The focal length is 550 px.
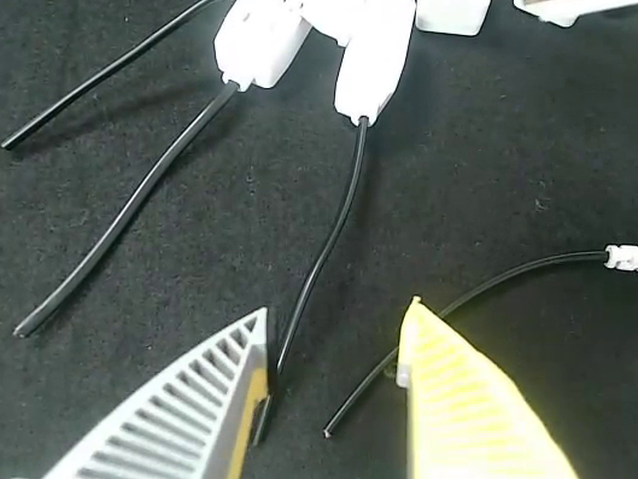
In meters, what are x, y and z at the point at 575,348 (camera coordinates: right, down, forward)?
(0.092, 0.039, 0.201)

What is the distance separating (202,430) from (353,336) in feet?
0.38

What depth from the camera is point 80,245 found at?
207 millimetres

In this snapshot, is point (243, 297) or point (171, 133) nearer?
point (243, 297)

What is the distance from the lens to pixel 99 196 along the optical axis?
0.703ft

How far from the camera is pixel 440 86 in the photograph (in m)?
0.24

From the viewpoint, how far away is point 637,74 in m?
0.25

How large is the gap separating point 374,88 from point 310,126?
3.2 cm

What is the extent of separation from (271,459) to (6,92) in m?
0.18

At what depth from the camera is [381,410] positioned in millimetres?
190

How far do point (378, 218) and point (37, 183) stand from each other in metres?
0.14

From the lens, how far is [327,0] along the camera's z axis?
22.3cm

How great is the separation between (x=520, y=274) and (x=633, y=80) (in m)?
0.11

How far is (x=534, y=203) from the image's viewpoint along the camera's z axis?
8.74 inches

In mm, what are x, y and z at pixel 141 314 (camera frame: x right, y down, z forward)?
(-65, 27, 198)

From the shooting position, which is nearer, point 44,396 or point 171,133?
point 44,396

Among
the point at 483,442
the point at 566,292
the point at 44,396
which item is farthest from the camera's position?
the point at 566,292

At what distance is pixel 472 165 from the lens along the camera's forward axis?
22.7 cm

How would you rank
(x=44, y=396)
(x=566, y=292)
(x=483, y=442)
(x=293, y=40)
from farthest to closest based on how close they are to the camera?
1. (x=293, y=40)
2. (x=566, y=292)
3. (x=44, y=396)
4. (x=483, y=442)

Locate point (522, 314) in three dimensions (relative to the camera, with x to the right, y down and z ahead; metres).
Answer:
(0.075, 0.028, 0.205)

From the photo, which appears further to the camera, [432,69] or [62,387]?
[432,69]

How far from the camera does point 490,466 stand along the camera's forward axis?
0.08 meters

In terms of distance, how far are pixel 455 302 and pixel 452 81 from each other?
0.326 feet
